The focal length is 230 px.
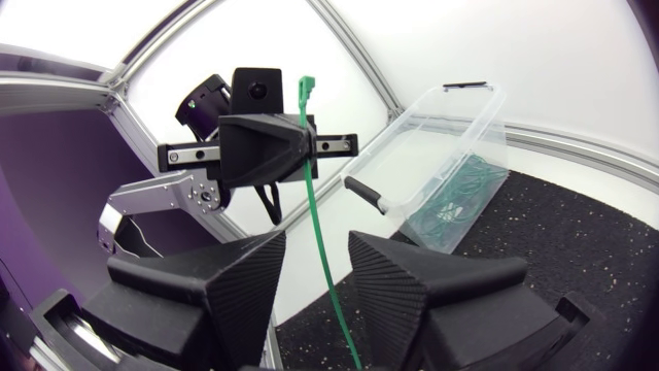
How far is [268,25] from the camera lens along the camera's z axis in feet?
2.09

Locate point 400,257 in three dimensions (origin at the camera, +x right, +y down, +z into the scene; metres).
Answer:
(0.029, 0.030, 0.079)

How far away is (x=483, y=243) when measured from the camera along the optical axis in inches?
11.76

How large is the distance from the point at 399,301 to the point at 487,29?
0.49 m

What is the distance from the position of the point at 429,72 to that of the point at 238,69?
1.820 feet

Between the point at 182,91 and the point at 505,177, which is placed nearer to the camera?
the point at 505,177

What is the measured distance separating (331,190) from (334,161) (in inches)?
3.99

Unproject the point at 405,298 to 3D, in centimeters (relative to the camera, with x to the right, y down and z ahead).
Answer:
(2.7, 3.9, 6.3)

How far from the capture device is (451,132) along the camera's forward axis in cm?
46.1

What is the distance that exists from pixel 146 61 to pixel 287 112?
1.724ft

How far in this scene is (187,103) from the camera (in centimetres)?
23.3

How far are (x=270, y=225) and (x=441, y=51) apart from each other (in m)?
0.75

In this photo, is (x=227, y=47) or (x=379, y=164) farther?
(x=227, y=47)

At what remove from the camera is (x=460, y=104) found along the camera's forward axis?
1.267 feet

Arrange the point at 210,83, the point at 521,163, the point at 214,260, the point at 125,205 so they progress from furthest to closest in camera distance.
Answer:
the point at 521,163, the point at 125,205, the point at 210,83, the point at 214,260

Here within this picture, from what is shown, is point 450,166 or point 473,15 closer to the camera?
point 450,166

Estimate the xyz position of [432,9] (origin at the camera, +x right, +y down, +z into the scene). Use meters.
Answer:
(0.244, -0.354, 0.369)

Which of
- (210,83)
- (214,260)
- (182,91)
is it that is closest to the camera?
(214,260)

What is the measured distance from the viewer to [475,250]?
0.988 ft

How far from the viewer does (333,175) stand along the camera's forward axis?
0.81 meters

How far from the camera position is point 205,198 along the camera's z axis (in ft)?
0.87

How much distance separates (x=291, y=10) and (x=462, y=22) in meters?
0.55

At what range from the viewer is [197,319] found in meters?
0.04
